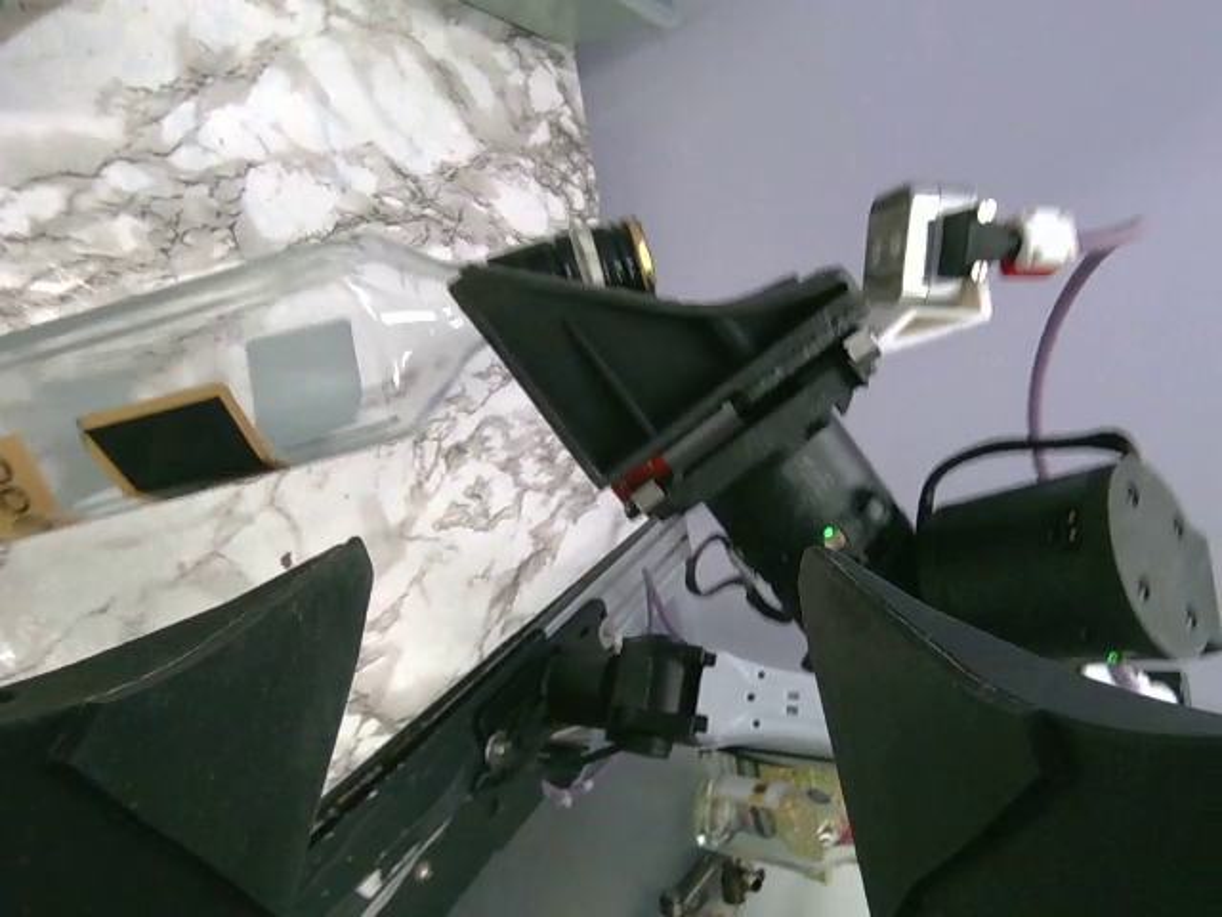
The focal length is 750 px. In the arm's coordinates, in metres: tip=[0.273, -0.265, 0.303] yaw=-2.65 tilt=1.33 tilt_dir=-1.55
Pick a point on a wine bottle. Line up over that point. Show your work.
Wine bottle: at (289, 392)
Spot straight below the gripper: left of the image
Offset right in the image ≈ 0.008 m
Offset up in the image ≈ 0.051 m
Image right, in the arm's axes = (cos(yaw), sin(yaw)) = (cos(-2.65), sin(-2.65)) = (-0.882, -0.472)
Image up, in the arm's axes = (-sin(yaw), cos(yaw)) = (0.472, -0.882)
Move = offset right · image right + offset up · image up = 0.008 · (-0.882, -0.472) + 0.051 · (0.472, -0.882) = (0.017, -0.049) m
Target = tip + move = (0.273, -0.265) + (0.017, -0.049) = (0.290, -0.314) m
Distance to move = √(0.017² + (-0.049)²) = 0.052 m
Lined up before the move (within 0.02 m)? 0.052 ≥ 0.02, so no
